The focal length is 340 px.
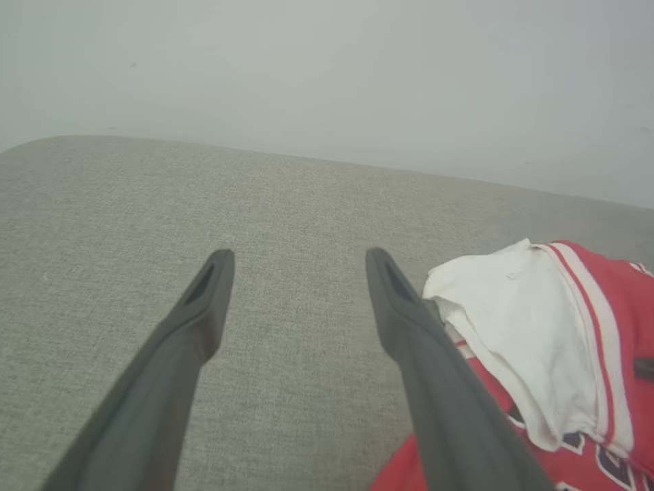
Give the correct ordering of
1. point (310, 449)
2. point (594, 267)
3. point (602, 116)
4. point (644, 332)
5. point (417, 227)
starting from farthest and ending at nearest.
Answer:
point (602, 116), point (417, 227), point (594, 267), point (644, 332), point (310, 449)

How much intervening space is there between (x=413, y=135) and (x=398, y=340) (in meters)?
0.55

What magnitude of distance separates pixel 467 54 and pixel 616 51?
0.23 metres

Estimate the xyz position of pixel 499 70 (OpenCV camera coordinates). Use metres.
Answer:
(0.265, -0.269, 0.511)

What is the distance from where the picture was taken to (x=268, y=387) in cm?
18.1

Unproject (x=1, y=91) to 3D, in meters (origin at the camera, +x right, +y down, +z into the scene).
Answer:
(-0.559, -0.264, 0.516)

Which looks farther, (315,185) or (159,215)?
(315,185)

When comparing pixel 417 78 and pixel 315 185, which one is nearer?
pixel 315 185

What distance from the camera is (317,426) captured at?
0.560 ft

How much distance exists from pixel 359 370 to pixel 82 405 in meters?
0.14

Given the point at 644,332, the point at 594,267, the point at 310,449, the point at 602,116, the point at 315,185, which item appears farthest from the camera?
the point at 602,116

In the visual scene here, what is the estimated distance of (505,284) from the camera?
0.808 feet

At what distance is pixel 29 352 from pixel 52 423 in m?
0.05

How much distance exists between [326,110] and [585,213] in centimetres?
38.7

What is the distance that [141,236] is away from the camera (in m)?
0.25

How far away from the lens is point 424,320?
3.07 inches

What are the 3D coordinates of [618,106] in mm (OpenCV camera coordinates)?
(478, -228, 544)

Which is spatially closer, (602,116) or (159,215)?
(159,215)

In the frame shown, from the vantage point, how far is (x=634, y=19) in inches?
18.34

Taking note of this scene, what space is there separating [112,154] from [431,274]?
0.36 meters

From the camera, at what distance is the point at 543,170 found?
61.5cm

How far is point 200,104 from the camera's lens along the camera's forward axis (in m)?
0.54

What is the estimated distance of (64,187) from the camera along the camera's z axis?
295mm
